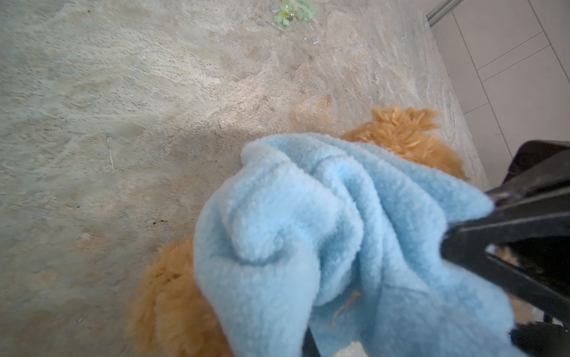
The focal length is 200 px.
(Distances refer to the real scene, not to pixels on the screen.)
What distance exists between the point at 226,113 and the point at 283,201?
0.506 feet

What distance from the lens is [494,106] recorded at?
561 millimetres

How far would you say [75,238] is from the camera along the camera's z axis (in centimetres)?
11.9

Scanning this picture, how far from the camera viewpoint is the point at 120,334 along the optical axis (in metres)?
0.118

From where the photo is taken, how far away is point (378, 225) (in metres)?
0.074

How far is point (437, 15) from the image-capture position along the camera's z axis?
2.095 feet

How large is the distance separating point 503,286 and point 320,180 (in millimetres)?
78

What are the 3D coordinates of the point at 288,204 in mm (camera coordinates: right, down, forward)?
(4, 4, 63)

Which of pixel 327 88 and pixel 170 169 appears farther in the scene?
pixel 327 88

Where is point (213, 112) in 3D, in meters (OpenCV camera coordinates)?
(-0.057, -0.067, 0.183)

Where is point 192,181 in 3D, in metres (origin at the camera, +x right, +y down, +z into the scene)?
(-0.066, -0.006, 0.159)

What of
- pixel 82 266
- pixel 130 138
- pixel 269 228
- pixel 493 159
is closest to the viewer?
pixel 269 228

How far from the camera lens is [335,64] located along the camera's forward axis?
30.3cm

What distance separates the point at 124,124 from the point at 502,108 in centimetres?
85.4

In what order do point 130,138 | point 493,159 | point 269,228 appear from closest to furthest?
1. point 269,228
2. point 130,138
3. point 493,159

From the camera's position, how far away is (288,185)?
0.062m

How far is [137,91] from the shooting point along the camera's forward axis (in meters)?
0.156

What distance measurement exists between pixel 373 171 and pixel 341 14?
399mm

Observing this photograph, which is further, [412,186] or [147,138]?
[147,138]

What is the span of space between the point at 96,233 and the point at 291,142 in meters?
0.131

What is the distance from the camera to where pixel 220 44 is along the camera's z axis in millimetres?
207

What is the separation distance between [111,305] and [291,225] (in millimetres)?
129

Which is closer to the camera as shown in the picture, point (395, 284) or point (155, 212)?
point (395, 284)
